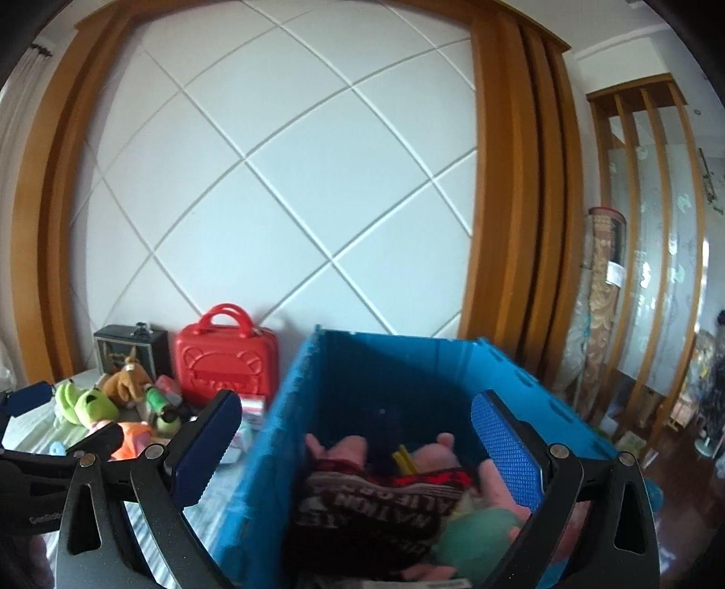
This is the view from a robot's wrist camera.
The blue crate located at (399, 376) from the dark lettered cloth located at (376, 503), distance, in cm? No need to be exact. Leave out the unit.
39
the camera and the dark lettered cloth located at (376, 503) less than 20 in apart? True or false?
True.
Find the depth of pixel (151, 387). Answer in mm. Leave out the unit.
559
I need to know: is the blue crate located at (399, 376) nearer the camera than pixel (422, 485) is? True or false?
False.
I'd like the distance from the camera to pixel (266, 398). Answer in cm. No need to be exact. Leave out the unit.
67
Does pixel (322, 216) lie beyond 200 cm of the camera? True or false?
False.
